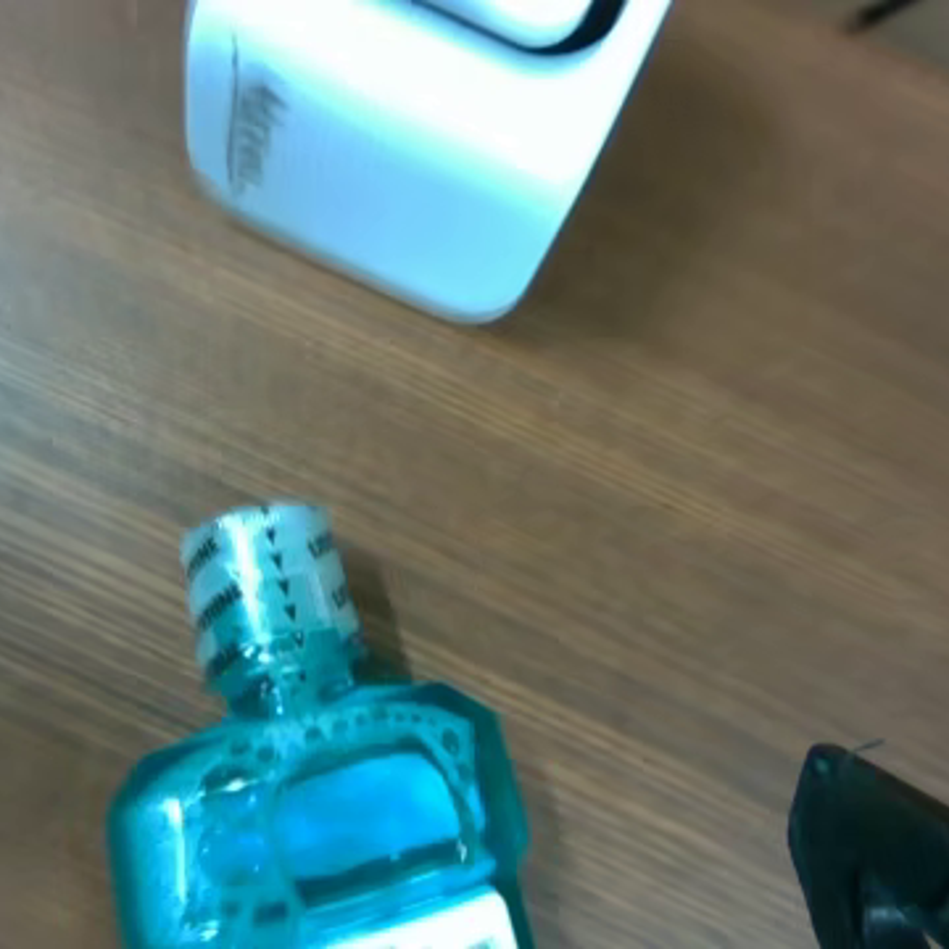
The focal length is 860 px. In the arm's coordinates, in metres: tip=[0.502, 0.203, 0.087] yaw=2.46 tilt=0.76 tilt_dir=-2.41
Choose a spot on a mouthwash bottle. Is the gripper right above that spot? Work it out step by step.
Mouthwash bottle: pixel (317, 829)
Where the gripper would land: (331, 776)
Error right in the picture ~ -0.002 m
Error up in the picture ~ -0.008 m
Picture right, in the arm's axes = (cos(yaw), sin(yaw)) = (cos(2.46), sin(2.46)) = (-0.777, 0.630)
Picture up, in the arm's axes = (-sin(yaw), cos(yaw)) = (-0.630, -0.777)
Move = error right * picture right + error up * picture up = -0.002 * (-0.777, 0.630) + (-0.008) * (-0.630, -0.777) = (0.007, 0.005) m
New position = tip + move = (0.502, 0.203) + (0.007, 0.005) = (0.509, 0.208) m
Distance to move = sqrt(0.007**2 + 0.005**2) = 0.009 m
Lined up (within 0.02 m)? 0.009 < 0.02, so yes
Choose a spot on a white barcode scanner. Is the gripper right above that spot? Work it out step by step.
White barcode scanner: pixel (399, 122)
Where the gripper would land: (331, 776)
Error right in the picture ~ 0.008 m
Error up in the picture ~ 0.124 m
Picture right, in the arm's axes = (cos(yaw), sin(yaw)) = (cos(2.46), sin(2.46)) = (-0.777, 0.630)
Picture up, in the arm's axes = (-sin(yaw), cos(yaw)) = (-0.630, -0.777)
Move = error right * picture right + error up * picture up = 0.008 * (-0.777, 0.630) + 0.124 * (-0.630, -0.777) = (-0.084, -0.091) m
New position = tip + move = (0.502, 0.203) + (-0.084, -0.091) = (0.418, 0.112) m
Distance to move = sqrt((-0.084)**2 + (-0.091)**2) = 0.124 m
Lined up (within 0.02 m)? 0.124 >= 0.02, so no
